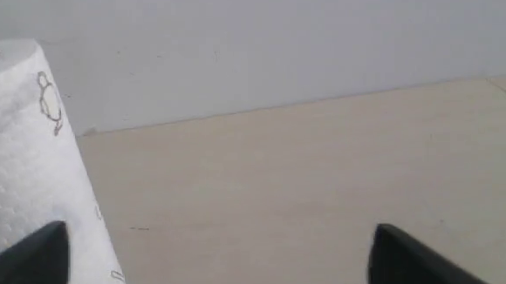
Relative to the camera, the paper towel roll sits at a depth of 6.6in.
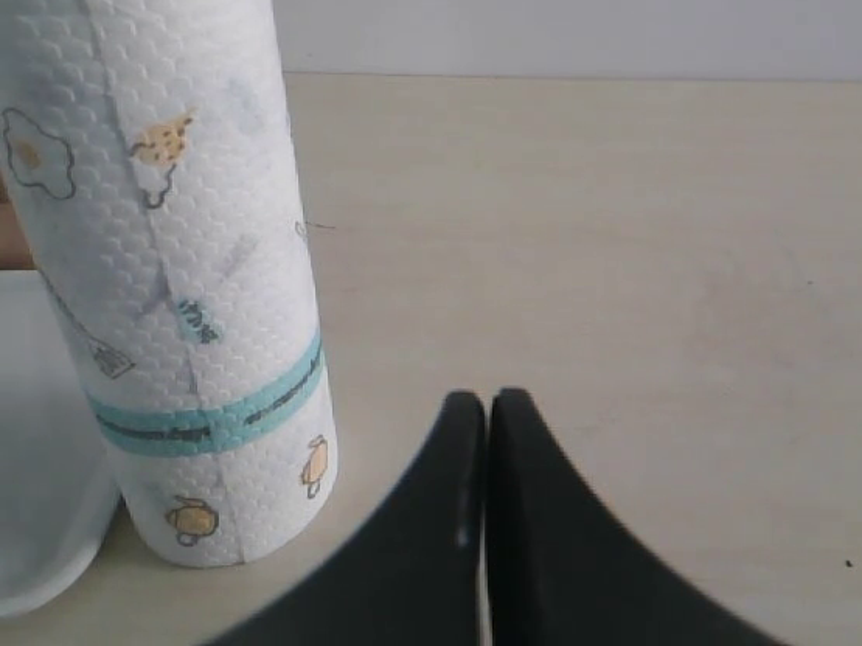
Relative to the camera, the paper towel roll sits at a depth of 8.0in.
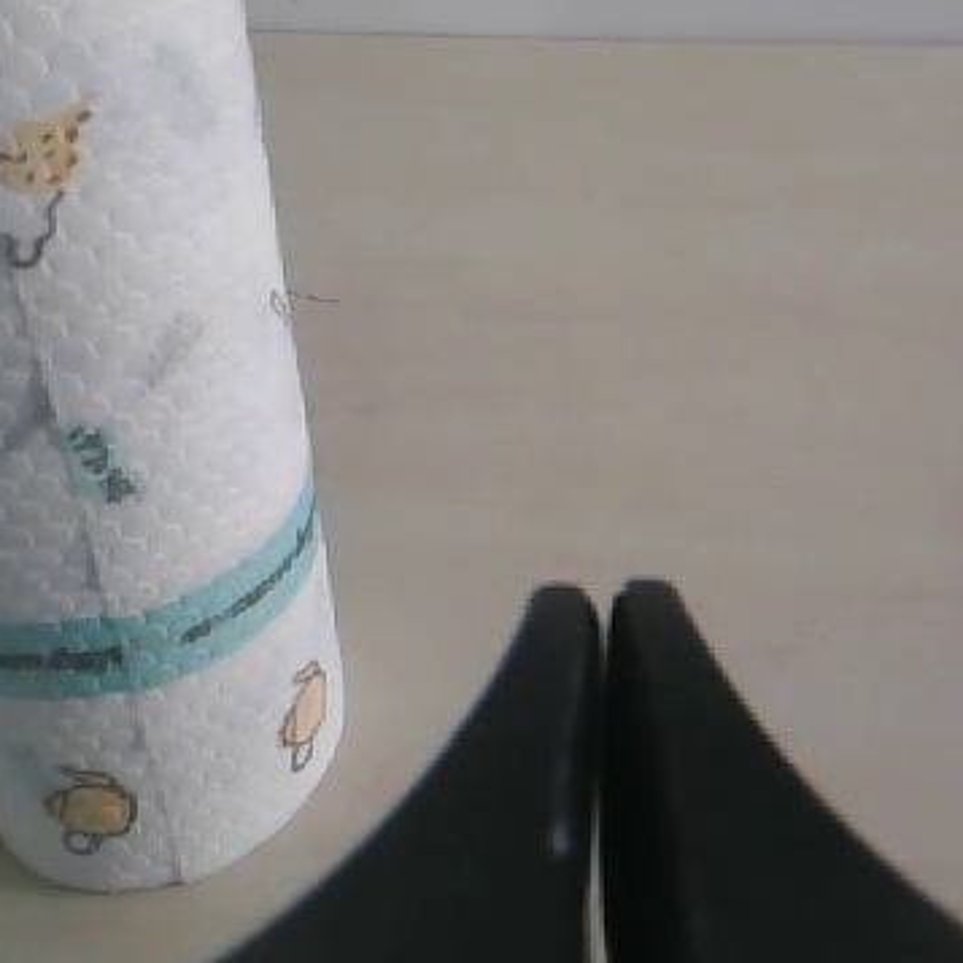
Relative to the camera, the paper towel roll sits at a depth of 8.0in.
